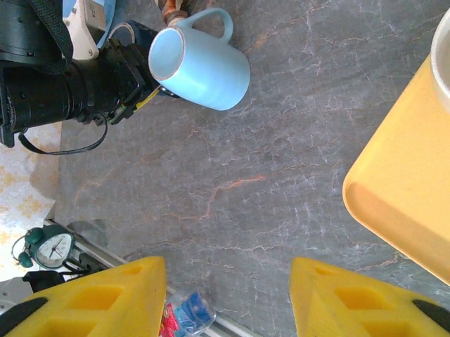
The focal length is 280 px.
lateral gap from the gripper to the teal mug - 35 millimeters left
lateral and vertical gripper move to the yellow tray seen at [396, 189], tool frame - 153 millimeters right and 55 millimeters down
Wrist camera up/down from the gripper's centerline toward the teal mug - up
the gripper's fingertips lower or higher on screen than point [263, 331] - higher
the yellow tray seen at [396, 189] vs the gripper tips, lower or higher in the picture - higher
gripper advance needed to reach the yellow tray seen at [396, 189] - 145 millimeters
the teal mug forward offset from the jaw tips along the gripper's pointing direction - 230 millimeters
